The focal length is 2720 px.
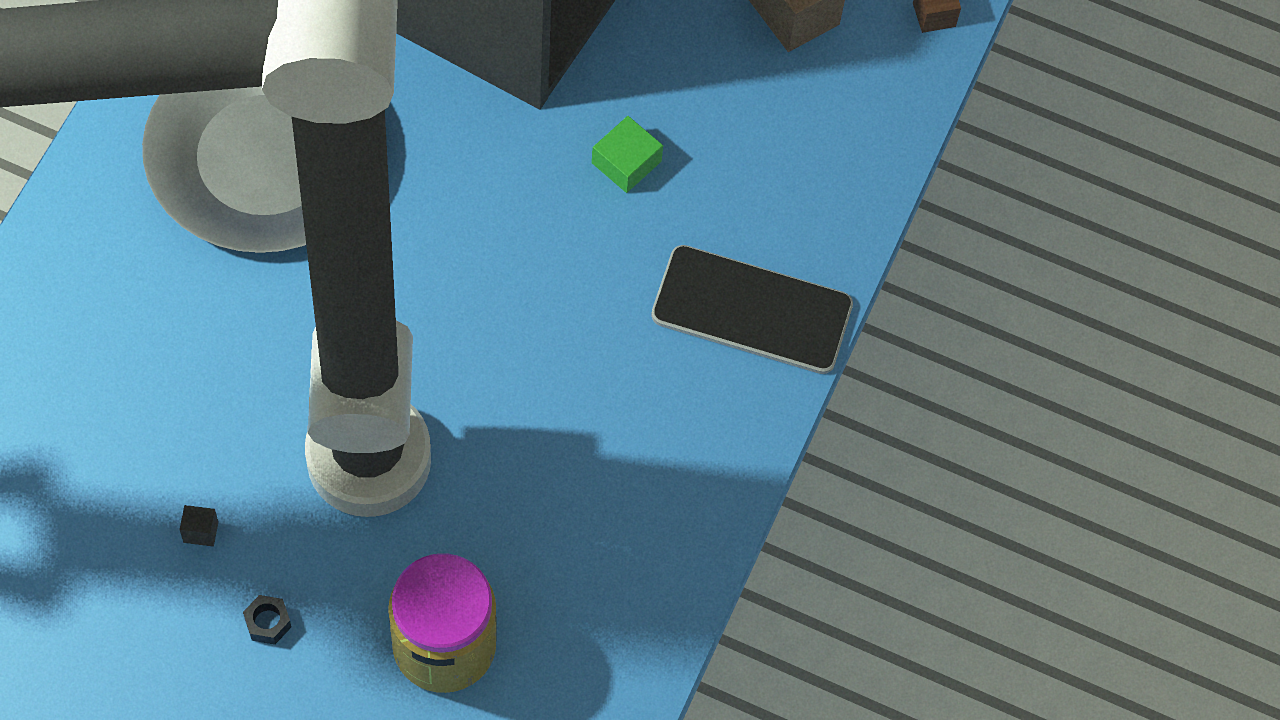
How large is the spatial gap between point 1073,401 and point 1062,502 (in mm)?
125

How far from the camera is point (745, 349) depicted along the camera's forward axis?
2.219m

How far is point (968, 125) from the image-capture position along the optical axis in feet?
10.613

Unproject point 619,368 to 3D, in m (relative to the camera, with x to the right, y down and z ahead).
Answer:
(-0.017, 0.007, 2.212)

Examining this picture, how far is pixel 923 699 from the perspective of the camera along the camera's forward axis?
293.5cm

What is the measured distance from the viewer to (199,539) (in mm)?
2121

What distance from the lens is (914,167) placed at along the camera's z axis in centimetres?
230.3

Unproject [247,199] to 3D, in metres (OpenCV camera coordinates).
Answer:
(-0.326, -0.133, 2.255)

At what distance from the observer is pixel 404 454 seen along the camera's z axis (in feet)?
7.001

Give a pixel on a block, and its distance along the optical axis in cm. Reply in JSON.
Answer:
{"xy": [627, 154], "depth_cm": 226.2}

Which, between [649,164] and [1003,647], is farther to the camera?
[1003,647]

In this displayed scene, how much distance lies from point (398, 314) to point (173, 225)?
0.204 metres

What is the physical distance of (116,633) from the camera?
209.9 centimetres

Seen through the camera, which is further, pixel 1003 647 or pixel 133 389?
pixel 1003 647

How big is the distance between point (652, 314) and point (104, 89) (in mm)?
730

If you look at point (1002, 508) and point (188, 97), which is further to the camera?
point (1002, 508)

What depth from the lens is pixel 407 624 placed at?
2001 mm

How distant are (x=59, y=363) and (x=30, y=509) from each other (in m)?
0.127
